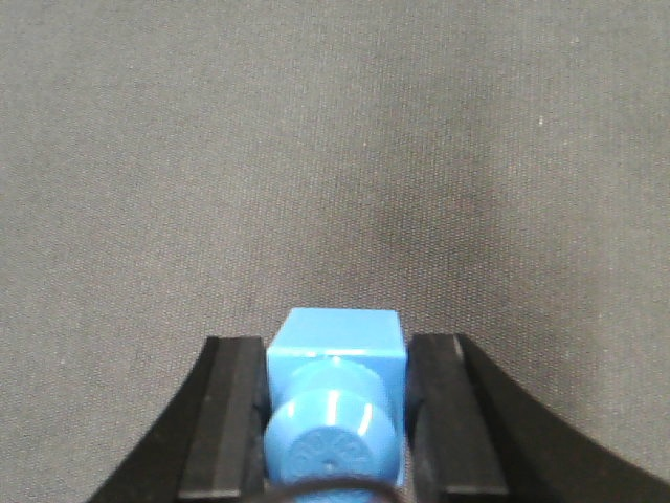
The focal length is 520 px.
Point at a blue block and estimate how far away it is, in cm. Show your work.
Position in the image: (336, 361)
Opposite edges: (270, 395), (403, 398)
Size in the image = sqrt((403 - 270)**2 + (398 - 395)**2) = 133 px
Real size ~ 2.5 cm
Depth = focal length * real size / size in the image = 520 * 2.5 / 133 = 9.8 cm
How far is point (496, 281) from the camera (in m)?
0.255
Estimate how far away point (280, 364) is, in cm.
10.0
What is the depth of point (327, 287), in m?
0.263
